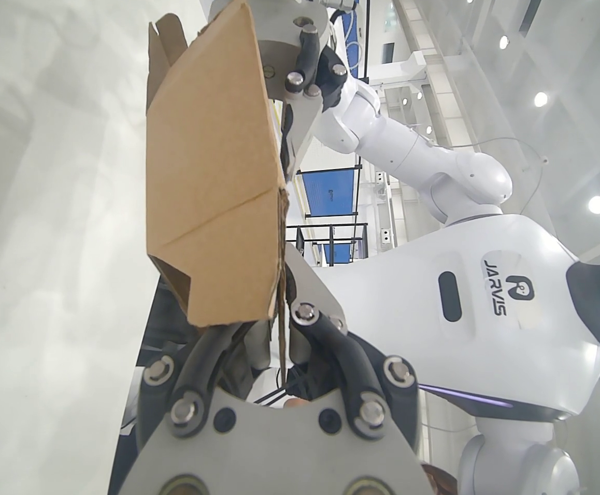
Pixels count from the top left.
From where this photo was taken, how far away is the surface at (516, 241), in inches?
Maybe 13.8 in.
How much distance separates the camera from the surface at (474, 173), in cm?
45.6 cm.
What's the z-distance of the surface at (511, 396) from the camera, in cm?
It's roughly 30.1 cm from the lens.
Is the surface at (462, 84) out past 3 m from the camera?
yes
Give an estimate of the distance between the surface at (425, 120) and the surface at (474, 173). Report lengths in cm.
Close to 571.0 cm.
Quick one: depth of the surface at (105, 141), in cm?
That's 24.9 cm.
